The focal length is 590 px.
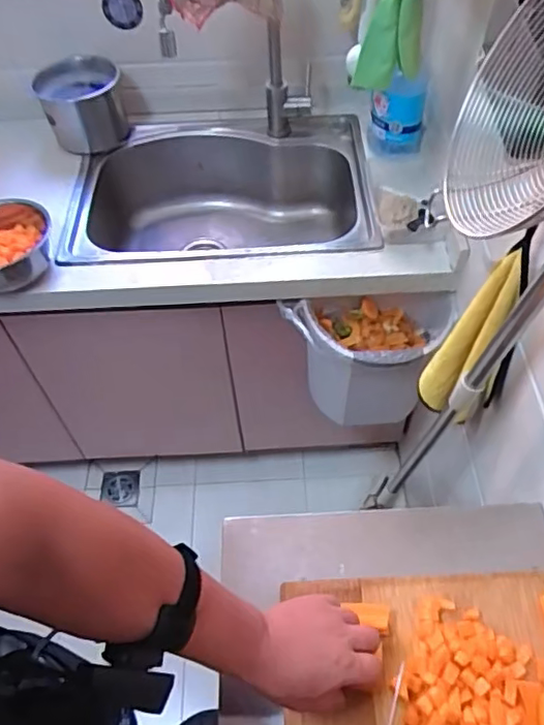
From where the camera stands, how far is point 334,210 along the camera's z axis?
1.339 meters

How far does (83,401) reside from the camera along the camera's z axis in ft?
4.684

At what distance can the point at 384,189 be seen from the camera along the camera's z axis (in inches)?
43.84

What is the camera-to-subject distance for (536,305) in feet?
2.085

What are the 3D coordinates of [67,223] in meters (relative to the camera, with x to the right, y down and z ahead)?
(-0.375, -0.256, 1.105)

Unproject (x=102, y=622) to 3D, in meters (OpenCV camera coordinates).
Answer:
(-0.120, 0.185, 0.429)

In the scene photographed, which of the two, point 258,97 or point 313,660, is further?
point 258,97

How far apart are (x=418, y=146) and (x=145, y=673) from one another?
104.0 centimetres

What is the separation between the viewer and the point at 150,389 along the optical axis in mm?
1425

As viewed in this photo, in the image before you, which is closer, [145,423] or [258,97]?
[258,97]

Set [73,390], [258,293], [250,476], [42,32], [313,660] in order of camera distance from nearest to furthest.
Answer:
[313,660] < [258,293] < [42,32] < [73,390] < [250,476]

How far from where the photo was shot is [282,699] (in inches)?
20.75

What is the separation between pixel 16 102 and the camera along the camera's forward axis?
1.302 m

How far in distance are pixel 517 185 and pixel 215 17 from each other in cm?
86.9

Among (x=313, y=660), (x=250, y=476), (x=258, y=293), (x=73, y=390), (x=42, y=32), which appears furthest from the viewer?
(x=250, y=476)

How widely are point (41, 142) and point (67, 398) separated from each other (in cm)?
57.7

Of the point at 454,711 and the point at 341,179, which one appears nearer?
the point at 454,711

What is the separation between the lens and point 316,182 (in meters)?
1.300

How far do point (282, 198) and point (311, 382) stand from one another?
451mm

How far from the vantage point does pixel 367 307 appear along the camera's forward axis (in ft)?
3.542

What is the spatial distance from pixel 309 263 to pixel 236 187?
1.327ft

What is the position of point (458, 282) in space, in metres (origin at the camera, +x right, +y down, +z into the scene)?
(0.326, -0.140, 1.026)

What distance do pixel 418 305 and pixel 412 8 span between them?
1.624 feet
